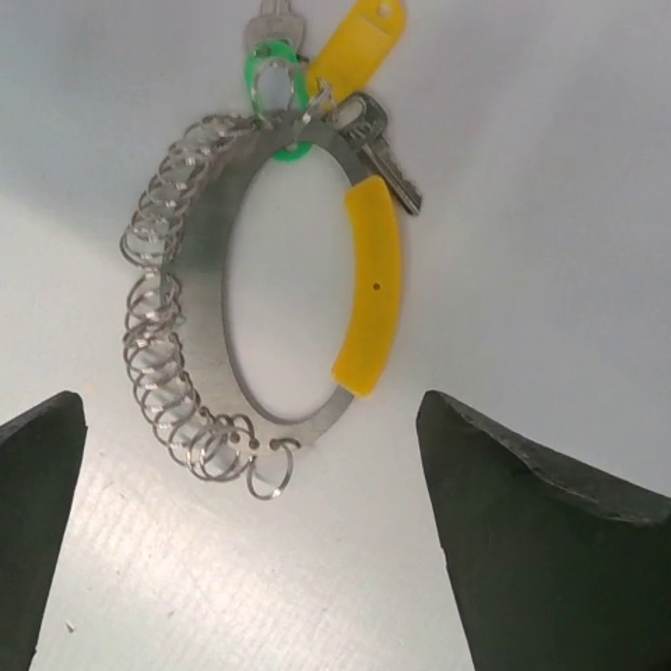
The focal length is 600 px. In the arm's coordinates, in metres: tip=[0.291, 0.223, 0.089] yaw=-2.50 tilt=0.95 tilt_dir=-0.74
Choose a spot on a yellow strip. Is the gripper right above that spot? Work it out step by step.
Yellow strip: pixel (361, 362)
Going straight down, the gripper lands at: (308, 388)
Offset right in the image: about 0.021 m
Offset up in the image: about 0.009 m
Image right, in the arm's axes = (cos(yaw), sin(yaw)) = (cos(-2.50), sin(-2.50)) = (-0.801, -0.598)
Image up, in the arm's axes = (-sin(yaw), cos(yaw)) = (0.598, -0.801)
Move = offset right * image right + offset up * image up = 0.021 * (-0.801, -0.598) + 0.009 * (0.598, -0.801) = (-0.011, -0.020) m
New position = tip + move = (0.291, 0.223) + (-0.011, -0.020) = (0.280, 0.203) m
Length of the move = sqrt((-0.011)^2 + (-0.020)^2) = 0.023 m
Lined up (within 0.02 m)? 0.023 >= 0.02, so no
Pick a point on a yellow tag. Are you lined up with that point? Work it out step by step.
Yellow tag: pixel (364, 38)
Going straight down, the gripper lands at: (308, 388)
Offset right in the image: about 0.023 m
Offset up in the image: about 0.133 m
Image right, in the arm's axes = (cos(yaw), sin(yaw)) = (cos(-2.50), sin(-2.50)) = (-0.801, -0.598)
Image up, in the arm's axes = (-sin(yaw), cos(yaw)) = (0.598, -0.801)
Move = offset right * image right + offset up * image up = 0.023 * (-0.801, -0.598) + 0.133 * (0.598, -0.801) = (0.061, -0.120) m
New position = tip + move = (0.291, 0.223) + (0.061, -0.120) = (0.352, 0.103) m
Length of the move = sqrt(0.061^2 + (-0.120)^2) = 0.135 m
Lined up (within 0.02 m)? 0.135 >= 0.02, so no
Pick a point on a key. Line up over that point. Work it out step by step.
Key: pixel (361, 115)
Going straight down, the gripper lands at: (308, 388)
Offset right in the image: about 0.022 m
Offset up in the image: about 0.102 m
Image right, in the arm's axes = (cos(yaw), sin(yaw)) = (cos(-2.50), sin(-2.50)) = (-0.801, -0.598)
Image up, in the arm's axes = (-sin(yaw), cos(yaw)) = (0.598, -0.801)
Move = offset right * image right + offset up * image up = 0.022 * (-0.801, -0.598) + 0.102 * (0.598, -0.801) = (0.043, -0.095) m
New position = tip + move = (0.291, 0.223) + (0.043, -0.095) = (0.334, 0.128) m
Length of the move = sqrt(0.043^2 + (-0.095)^2) = 0.104 m
Lined up before moving (within 0.02 m)? 0.104 >= 0.02, so no
